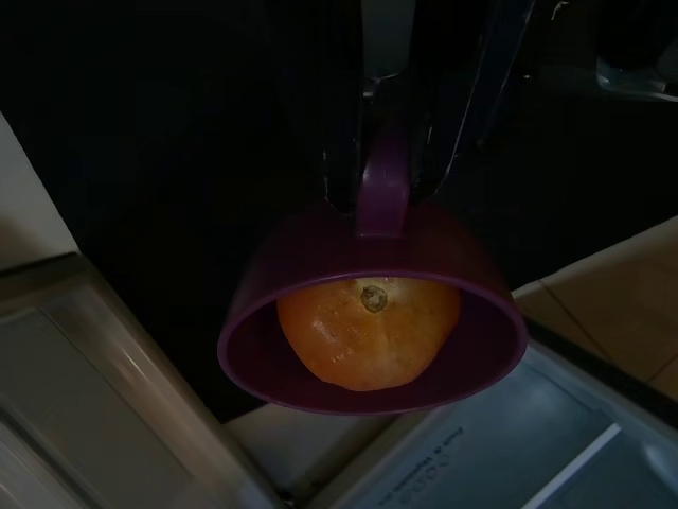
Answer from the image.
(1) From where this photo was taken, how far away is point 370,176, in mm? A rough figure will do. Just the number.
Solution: 73
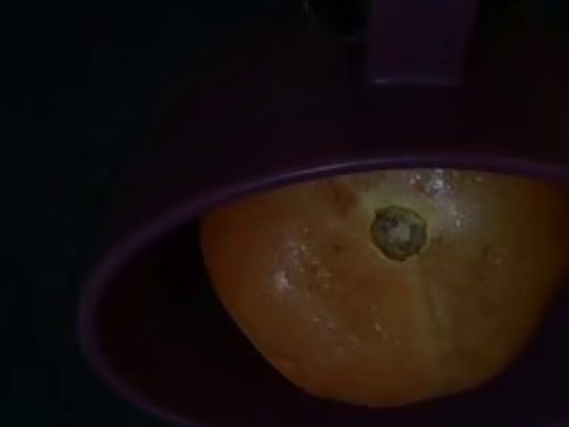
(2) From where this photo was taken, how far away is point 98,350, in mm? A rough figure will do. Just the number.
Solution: 123
